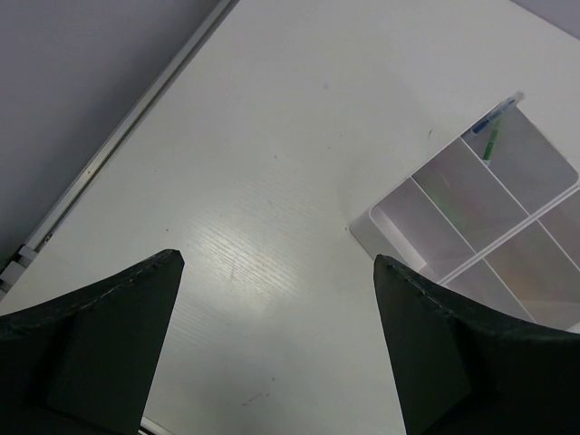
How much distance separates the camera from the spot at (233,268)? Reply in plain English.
Along the camera's viewing axis, the spot at (233,268) is 37.8 cm out.

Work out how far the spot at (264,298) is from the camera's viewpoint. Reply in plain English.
The spot at (264,298) has a depth from the camera of 37.5 cm.

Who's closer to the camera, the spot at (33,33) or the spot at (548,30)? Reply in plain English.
Of the spot at (33,33) and the spot at (548,30), the camera is closer to the spot at (33,33).

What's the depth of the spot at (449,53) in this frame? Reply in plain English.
The spot at (449,53) lies at roughly 47.5 cm from the camera.

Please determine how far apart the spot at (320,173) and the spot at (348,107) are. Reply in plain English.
distance from the spot at (320,173) to the spot at (348,107) is roughly 9.5 cm

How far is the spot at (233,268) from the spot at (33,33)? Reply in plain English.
The spot at (233,268) and the spot at (33,33) sit about 26.6 cm from each other.

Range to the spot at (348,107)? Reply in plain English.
The depth of the spot at (348,107) is 43.7 cm.

